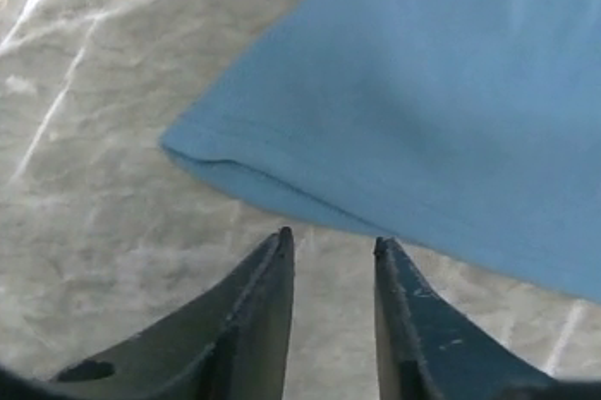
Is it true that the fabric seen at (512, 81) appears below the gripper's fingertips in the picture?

No.

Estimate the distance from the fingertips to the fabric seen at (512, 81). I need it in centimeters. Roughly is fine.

The gap is 16 centimeters.

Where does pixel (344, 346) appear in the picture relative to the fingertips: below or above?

Pixel (344, 346) appears below the fingertips in the picture.

